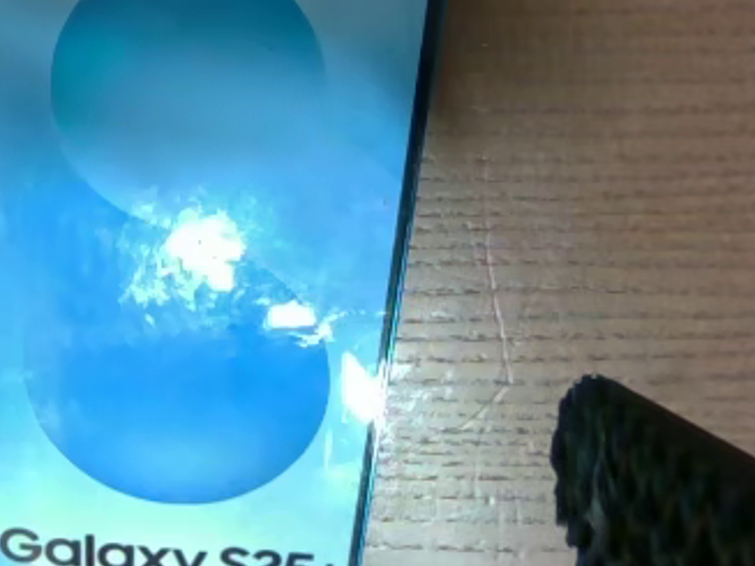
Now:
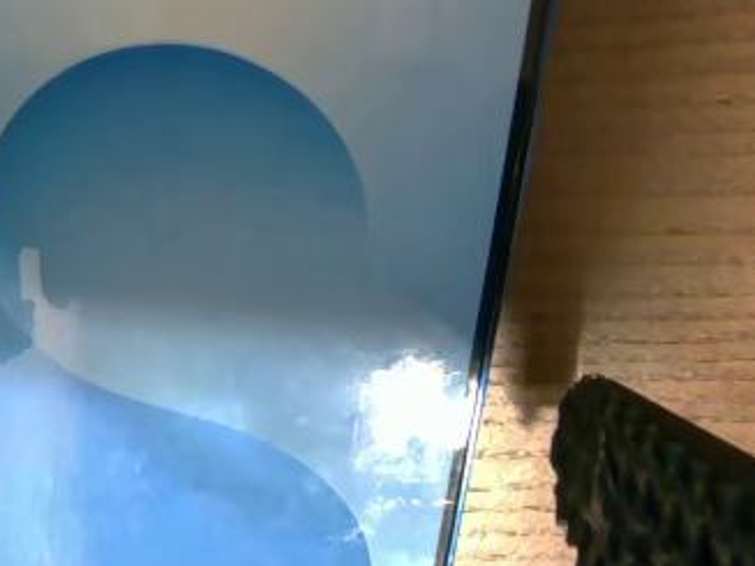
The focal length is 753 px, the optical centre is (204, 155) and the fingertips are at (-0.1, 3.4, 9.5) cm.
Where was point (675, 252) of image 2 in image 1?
[552, 127]
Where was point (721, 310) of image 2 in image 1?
[589, 174]
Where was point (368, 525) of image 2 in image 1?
[327, 332]
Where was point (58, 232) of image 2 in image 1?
[106, 91]
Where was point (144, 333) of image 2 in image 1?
[162, 171]
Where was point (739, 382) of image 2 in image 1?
[606, 232]
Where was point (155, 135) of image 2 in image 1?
[178, 19]
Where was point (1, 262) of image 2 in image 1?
[63, 115]
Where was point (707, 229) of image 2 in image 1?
[574, 110]
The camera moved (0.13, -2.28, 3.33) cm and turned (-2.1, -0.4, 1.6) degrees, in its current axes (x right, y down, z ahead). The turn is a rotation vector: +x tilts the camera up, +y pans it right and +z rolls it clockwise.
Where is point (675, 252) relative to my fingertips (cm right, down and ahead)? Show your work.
Same point in image 1: (552, 127)
Lens distortion: small
Without the rotation = (552, 127) rotated by (2.1, 0.4, -1.6) degrees = (558, 89)
Disparity in y = 89 - 252 = -163 px
Pixels from centre = 89 - 155 = -66 px
Depth = (focal length * move down - pixels from centre * move ahead) / disparity = (753 * (-2.28) - (-66) * 3.33) / (-163) = (-1716.84 - (-219.78)) / (-163) = -1497.06 / (-163) = 9.2 cm
Right of the camera = (x - centre x) * depth / focal length = (675 - 204) * 9.2 / 753 = 5.8 cm
Down from the camera = (y - centre y) * depth / focal length = (252 - 155) * 9.2 / 753 = 1.2 cm
Offset = (right, down, depth) - fingertips = (5.8, 1.2, 9.2) - (-0.1, 3.4, 9.5) = (5.9, -2.2, -0.3) cm
Between the fingers? no
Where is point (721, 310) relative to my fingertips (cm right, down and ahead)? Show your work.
Same point in image 1: (589, 174)
Lens distortion: small
Without the rotation = (589, 174) rotated by (2.1, 0.4, -1.6) degrees = (596, 136)
Disparity in y = 136 - 310 = -174 px
Pixels from centre = 136 - 155 = -19 px
Depth = (focal length * move down - pixels from centre * move ahead) / disparity = (753 * (-2.28) - (-19) * 3.33) / (-174) = (-1716.84 - (-63.27)) / (-174) = -1653.57 / (-174) = 9.5 cm
Right of the camera = (x - centre x) * depth / focal length = (721 - 204) * 9.5 / 753 = 6.5 cm
Down from the camera = (y - centre y) * depth / focal length = (310 - 155) * 9.5 / 753 = 2.0 cm
Offset = (right, down, depth) - fingertips = (6.5, 2.0, 9.5) - (-0.1, 3.4, 9.5) = (6.6, -1.4, 0.0) cm
Between the fingers? no
